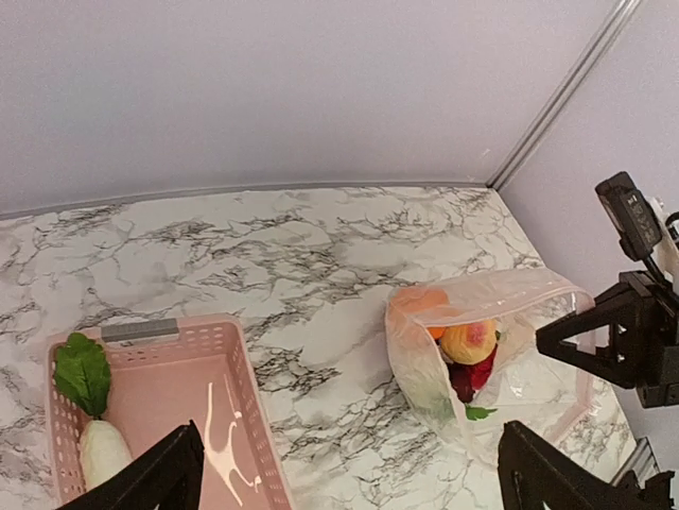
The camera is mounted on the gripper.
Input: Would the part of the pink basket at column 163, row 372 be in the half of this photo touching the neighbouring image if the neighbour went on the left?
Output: yes
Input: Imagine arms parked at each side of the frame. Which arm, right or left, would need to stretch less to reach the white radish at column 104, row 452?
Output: left
